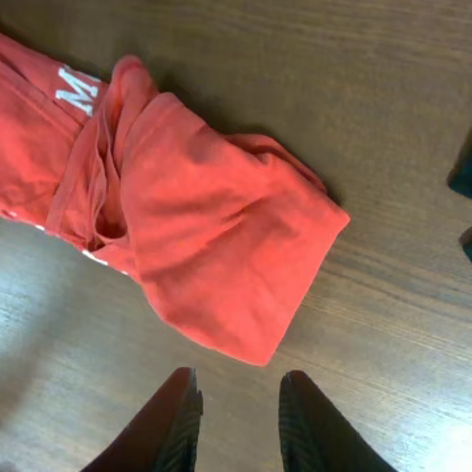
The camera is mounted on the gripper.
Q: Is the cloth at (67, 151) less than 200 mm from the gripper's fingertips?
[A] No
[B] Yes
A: A
